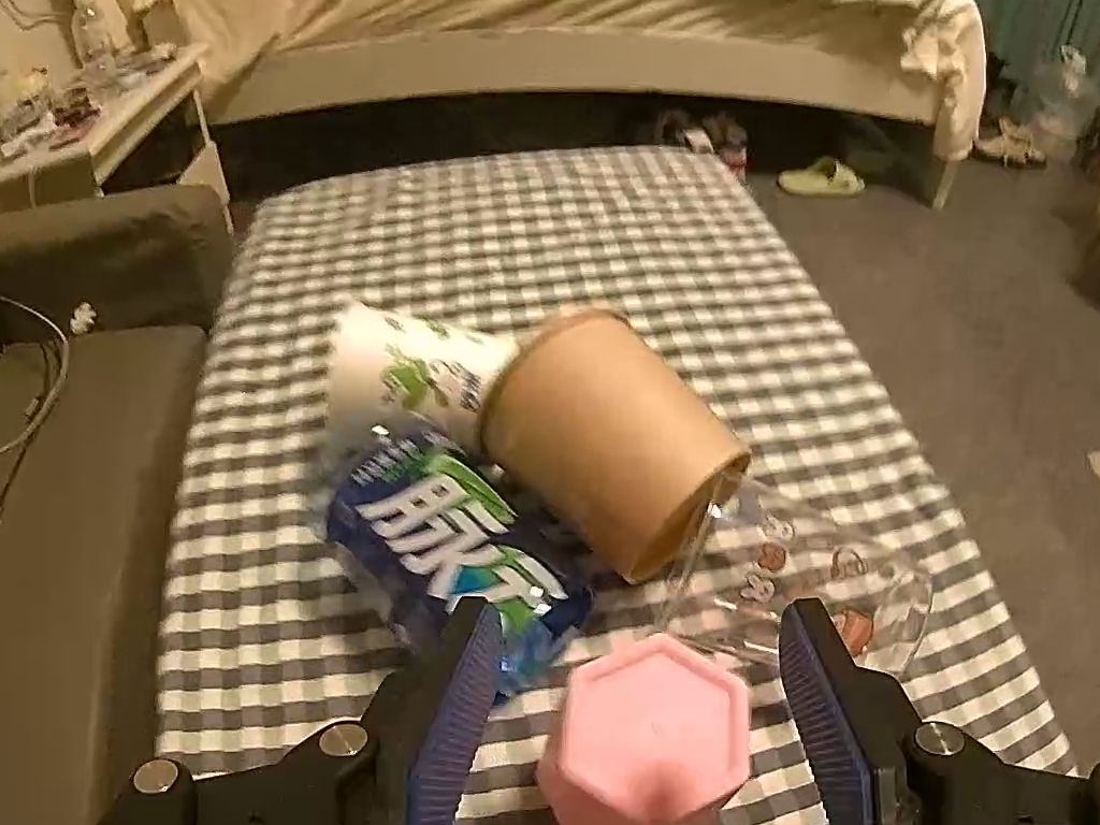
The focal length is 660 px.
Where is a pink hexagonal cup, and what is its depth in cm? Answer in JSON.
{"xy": [647, 754], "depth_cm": 15.1}
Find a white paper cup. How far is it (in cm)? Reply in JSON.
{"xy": [390, 362], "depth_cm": 26.7}
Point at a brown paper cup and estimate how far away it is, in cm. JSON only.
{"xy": [587, 415], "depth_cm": 24.5}
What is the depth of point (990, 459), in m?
1.036
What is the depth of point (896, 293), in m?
1.306
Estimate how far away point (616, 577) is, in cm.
28.3
